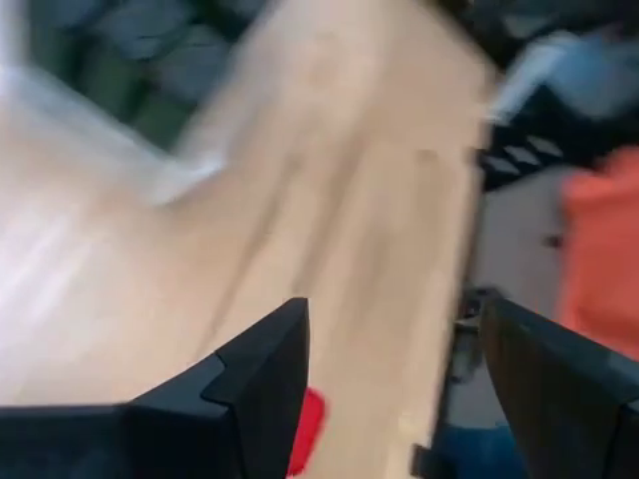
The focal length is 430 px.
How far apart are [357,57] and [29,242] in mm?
377

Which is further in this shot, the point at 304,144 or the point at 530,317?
the point at 304,144

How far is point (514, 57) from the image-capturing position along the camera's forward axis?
65.3cm

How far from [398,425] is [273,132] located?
287mm

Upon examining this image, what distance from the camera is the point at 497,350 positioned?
9.0cm

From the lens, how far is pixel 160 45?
25.6cm

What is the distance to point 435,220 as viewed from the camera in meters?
0.49

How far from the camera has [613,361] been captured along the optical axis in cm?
6.6

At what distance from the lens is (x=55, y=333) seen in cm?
26.2

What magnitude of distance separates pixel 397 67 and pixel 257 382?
20.97 inches

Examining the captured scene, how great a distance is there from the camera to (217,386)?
2.44 inches

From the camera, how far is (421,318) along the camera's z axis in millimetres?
433

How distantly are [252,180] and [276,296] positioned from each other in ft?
0.33

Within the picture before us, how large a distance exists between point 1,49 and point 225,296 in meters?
0.21

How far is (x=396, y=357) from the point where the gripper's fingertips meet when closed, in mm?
311

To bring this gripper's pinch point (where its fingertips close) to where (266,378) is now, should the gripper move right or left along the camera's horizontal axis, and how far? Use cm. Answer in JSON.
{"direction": "left", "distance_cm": 2.7}

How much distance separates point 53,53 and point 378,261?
29.6 cm

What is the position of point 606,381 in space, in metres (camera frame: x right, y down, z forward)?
(0.042, 0.021, 0.060)

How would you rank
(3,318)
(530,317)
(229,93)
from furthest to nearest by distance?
(229,93) > (3,318) > (530,317)

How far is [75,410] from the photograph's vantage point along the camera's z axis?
3.6cm

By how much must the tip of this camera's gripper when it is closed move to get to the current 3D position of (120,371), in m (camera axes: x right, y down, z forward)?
(-0.141, 0.062, 0.166)

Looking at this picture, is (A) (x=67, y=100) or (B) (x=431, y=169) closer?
(A) (x=67, y=100)

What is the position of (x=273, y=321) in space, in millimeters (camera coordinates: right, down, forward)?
(-9, 16, 87)

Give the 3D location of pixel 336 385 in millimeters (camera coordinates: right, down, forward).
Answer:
(14, 121, 356)

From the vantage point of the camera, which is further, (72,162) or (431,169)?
(431,169)

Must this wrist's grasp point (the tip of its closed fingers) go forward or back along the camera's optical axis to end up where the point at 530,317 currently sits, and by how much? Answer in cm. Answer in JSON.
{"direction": "back", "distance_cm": 2.2}

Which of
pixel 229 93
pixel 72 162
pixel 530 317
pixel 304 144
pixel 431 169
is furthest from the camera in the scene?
pixel 431 169
